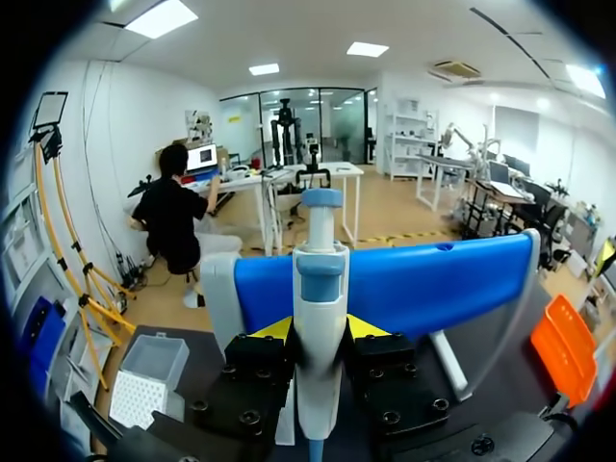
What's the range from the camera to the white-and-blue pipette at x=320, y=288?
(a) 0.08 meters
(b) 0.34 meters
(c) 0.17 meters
(a)
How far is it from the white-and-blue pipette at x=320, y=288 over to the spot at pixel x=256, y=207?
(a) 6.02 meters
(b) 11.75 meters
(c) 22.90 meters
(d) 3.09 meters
(d)
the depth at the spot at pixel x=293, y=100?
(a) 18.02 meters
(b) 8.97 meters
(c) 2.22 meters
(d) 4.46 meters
(d)
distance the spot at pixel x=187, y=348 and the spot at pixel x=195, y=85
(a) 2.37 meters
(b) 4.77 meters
(b)
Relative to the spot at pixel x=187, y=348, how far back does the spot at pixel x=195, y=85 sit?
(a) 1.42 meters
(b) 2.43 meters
(b)
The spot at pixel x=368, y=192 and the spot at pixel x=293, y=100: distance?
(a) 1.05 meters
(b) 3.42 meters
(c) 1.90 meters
(b)
